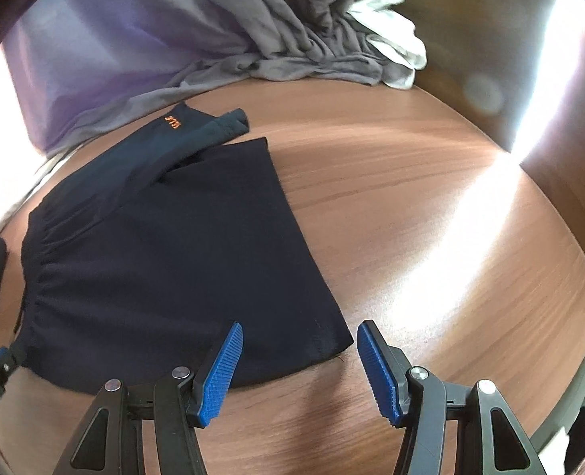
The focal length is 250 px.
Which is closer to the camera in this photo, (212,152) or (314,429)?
(314,429)

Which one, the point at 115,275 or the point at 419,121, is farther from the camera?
the point at 419,121

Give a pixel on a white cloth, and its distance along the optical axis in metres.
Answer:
(393,58), 0.307 metres

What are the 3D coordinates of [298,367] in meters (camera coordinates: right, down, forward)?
(0.003, 0.078, 0.133)

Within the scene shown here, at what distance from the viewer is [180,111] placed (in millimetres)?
324

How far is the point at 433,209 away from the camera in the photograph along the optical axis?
19.7 cm

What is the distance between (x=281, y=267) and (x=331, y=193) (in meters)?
0.085

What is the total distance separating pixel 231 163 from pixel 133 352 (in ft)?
0.619

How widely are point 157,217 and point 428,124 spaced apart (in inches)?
13.94

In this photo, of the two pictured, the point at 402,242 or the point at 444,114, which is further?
the point at 444,114

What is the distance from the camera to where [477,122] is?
0.280 m

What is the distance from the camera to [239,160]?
0.753 ft

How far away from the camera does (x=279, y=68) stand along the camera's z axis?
359 millimetres

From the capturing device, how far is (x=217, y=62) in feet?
1.188

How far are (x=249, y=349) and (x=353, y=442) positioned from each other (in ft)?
0.295

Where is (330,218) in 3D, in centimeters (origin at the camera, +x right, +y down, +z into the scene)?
(3.0, -1.6, 19.5)

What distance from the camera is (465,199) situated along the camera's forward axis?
0.670 ft

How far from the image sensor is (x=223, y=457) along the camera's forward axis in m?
0.102
